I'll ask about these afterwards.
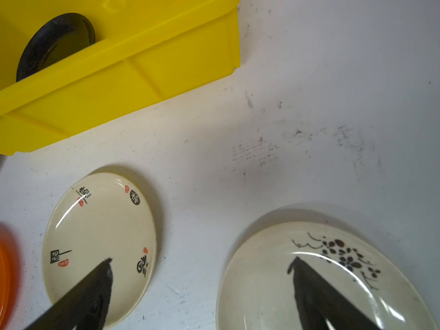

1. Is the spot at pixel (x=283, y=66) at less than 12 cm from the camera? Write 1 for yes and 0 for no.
0
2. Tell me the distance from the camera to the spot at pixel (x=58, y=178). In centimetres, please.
24.5
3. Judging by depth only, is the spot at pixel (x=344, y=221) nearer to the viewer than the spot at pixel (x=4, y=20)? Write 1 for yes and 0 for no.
1
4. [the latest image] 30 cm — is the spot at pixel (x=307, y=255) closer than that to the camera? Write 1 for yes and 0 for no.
1
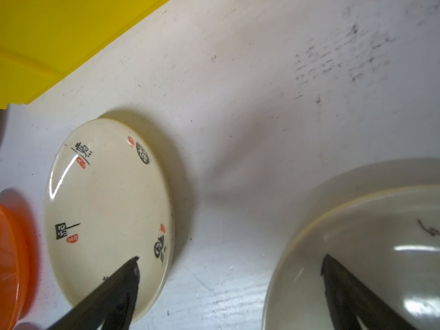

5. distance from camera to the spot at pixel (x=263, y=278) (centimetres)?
11.4
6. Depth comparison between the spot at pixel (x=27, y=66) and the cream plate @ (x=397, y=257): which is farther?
spot at pixel (x=27, y=66)
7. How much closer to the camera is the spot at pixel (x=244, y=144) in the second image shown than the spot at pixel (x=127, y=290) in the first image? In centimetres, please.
7.3
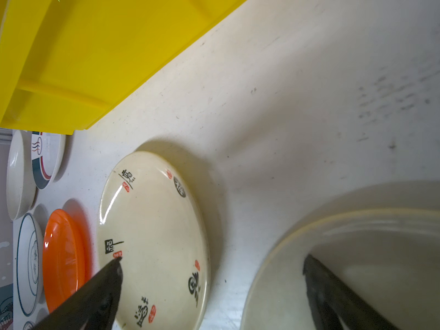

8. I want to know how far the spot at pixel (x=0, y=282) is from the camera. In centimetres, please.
54.1
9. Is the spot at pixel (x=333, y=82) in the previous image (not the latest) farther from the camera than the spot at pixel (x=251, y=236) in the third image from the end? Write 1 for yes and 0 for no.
0
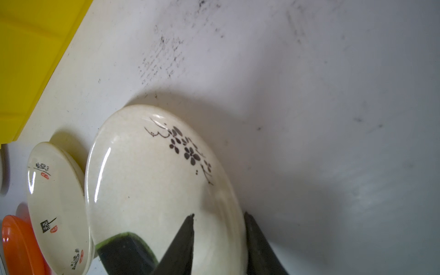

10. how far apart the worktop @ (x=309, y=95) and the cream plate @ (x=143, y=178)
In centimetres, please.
11.9
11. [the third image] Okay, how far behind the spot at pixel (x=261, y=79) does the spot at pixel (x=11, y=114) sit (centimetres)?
6.6
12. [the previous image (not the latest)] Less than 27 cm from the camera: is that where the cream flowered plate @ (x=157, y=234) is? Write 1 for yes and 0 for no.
1
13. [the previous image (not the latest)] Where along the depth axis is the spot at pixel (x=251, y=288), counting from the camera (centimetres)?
11.7
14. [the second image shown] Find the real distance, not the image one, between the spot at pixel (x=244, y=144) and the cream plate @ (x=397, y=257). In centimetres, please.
9.5
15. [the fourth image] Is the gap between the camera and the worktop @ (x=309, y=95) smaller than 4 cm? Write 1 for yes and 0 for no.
0
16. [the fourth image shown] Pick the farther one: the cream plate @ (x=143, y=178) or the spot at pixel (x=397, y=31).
cream plate @ (x=143, y=178)
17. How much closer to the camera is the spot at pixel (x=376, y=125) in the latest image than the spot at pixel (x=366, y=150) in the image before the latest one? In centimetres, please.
2.4
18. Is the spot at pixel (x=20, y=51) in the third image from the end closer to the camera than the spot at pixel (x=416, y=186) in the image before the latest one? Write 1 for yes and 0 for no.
0
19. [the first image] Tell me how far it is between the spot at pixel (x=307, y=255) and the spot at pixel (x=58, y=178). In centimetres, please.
31.8
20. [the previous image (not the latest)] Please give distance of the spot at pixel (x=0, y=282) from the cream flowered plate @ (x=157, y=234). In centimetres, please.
75.6
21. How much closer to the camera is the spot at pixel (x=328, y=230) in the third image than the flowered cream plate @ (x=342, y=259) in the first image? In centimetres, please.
7.0
